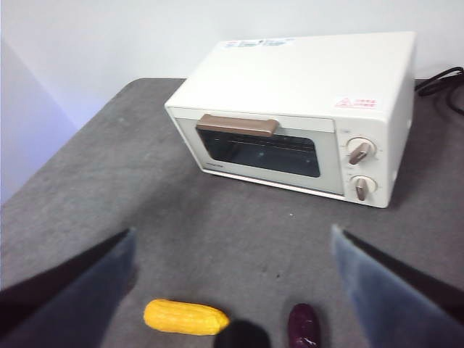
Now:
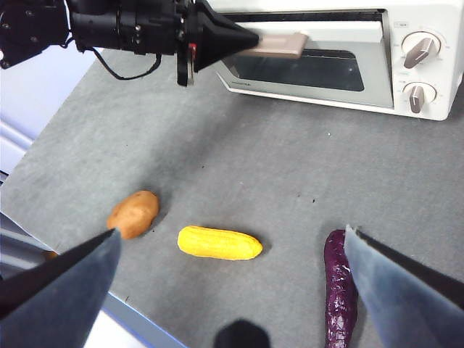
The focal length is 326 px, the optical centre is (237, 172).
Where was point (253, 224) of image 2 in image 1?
[220, 298]
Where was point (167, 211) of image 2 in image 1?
[133, 284]
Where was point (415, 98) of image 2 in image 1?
[360, 188]
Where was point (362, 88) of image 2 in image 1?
[319, 175]
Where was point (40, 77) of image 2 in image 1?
[11, 146]
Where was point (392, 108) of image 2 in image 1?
[343, 195]
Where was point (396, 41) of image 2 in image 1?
[341, 143]
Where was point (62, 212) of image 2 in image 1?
hidden
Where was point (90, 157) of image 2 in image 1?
[58, 227]
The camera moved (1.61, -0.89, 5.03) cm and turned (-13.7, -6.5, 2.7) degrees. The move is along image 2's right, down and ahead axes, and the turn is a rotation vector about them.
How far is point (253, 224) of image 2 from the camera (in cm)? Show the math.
In image 1: (220, 298)
Lens distortion: small
Without the rotation = (220, 298) rotated by (13.7, 6.5, -2.7) degrees = (261, 214)
Disparity in y = 214 - 224 = -10 px
Pixels from centre = 214 - 172 = 42 px
Depth = (focal length * move down - pixels from centre * move ahead) / disparity = (326 * (-0.89) - 42 * 5.03) / (-10) = (-290.14 - 211.26) / (-10) = -501.4 / (-10) = 50.1 cm
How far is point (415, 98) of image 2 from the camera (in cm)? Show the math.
In image 1: (360, 188)
Lens distortion: small
Without the rotation = (360, 188) rotated by (13.7, 6.5, -2.7) degrees = (406, 101)
Disparity in x = 406 - 415 = -9 px, too small to triangulate
Depth ≈ 39.3 cm
